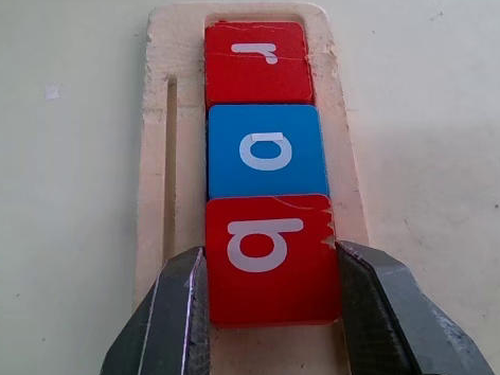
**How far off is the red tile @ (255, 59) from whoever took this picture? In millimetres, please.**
126 mm

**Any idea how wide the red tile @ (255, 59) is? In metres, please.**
0.030 m

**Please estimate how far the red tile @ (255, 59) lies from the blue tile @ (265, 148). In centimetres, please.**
3.2 cm

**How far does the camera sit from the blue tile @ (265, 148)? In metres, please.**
0.114 m

